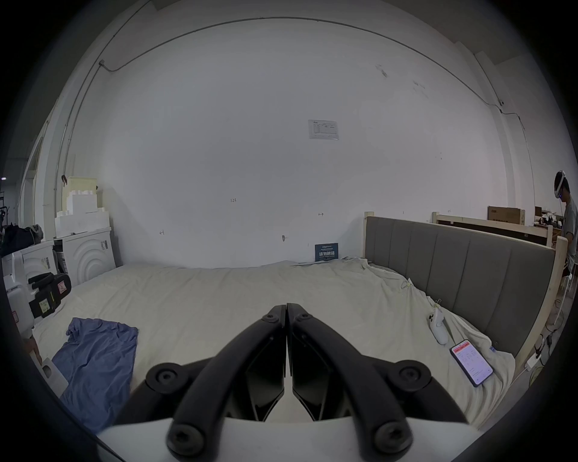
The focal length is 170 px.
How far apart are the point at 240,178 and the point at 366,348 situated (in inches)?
45.53

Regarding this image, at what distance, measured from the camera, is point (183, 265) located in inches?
45.86

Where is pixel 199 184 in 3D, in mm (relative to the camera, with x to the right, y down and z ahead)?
(-647, -337, 1101)

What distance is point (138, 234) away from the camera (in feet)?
3.627

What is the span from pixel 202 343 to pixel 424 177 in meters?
1.916

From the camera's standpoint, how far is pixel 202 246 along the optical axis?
1160 mm

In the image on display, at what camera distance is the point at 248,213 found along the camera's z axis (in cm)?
115.8

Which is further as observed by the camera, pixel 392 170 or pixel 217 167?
pixel 392 170

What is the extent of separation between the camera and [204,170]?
1.089 m

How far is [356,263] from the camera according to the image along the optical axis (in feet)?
3.328

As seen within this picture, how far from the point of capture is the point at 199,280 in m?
0.877

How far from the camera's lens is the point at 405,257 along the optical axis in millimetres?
685

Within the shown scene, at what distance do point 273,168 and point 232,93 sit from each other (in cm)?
74.1

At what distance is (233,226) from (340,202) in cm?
77.9

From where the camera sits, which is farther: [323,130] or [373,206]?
[373,206]

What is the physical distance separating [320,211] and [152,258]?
143.4 centimetres

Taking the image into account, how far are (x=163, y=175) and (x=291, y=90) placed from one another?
119.8cm

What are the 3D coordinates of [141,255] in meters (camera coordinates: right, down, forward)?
(-1.303, 0.214, 1.129)

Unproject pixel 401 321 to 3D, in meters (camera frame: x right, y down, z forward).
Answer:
(0.364, 0.294, 0.429)

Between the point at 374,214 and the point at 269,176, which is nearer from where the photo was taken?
the point at 269,176

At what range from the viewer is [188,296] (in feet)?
2.206
